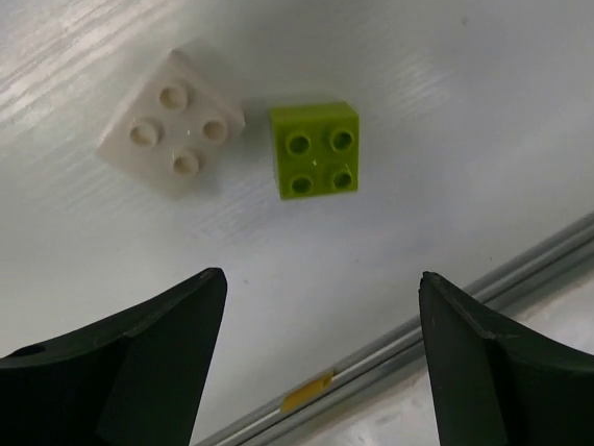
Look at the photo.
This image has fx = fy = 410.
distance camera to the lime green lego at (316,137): 14.8 centimeters
